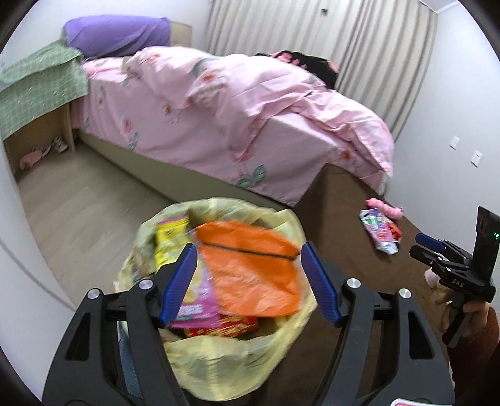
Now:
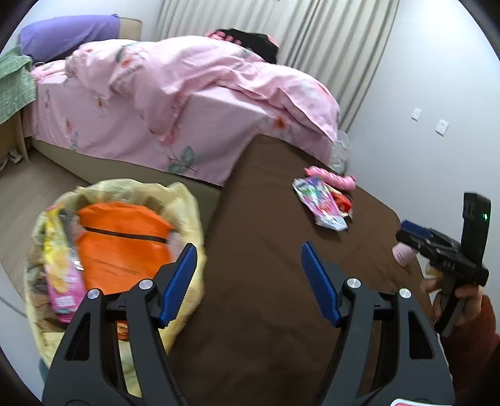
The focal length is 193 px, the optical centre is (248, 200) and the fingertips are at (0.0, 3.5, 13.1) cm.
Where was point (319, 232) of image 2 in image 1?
[377, 254]
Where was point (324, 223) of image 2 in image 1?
[382, 248]
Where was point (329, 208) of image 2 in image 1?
[386, 236]
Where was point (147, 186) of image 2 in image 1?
[257, 210]
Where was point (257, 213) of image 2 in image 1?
[340, 238]
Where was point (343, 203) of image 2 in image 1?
[395, 231]
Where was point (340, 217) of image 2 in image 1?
[393, 243]
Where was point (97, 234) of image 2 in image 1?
[215, 249]
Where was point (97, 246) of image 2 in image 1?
[218, 260]
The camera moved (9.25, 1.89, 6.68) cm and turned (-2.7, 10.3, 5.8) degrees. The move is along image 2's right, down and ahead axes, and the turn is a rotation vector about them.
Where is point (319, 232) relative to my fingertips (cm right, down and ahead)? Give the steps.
Match in image 1: (377, 254)
Lens distortion: too large to triangulate
Depth ≈ 27.1 cm
Right of the camera ≈ 10.7 cm
Down from the camera ≈ 4.8 cm
From the fingertips = (right, down, depth) - fingertips = (10.7, 4.8, 27.1) - (0.0, 3.5, 13.1) = (10.7, 1.3, 14.0) cm
Would closing now pinch that exact spot? no
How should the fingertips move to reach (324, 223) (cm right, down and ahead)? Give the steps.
Match in image 1: (382, 248)
Lens distortion: too large to triangulate
Depth ≈ 26.3 cm
Right of the camera ≈ 11.2 cm
Down from the camera ≈ 3.4 cm
From the fingertips = (right, down, depth) - fingertips = (11.2, 3.4, 26.3) - (0.0, 3.5, 13.1) = (11.2, -0.1, 13.2) cm
Would closing now pinch that exact spot? no
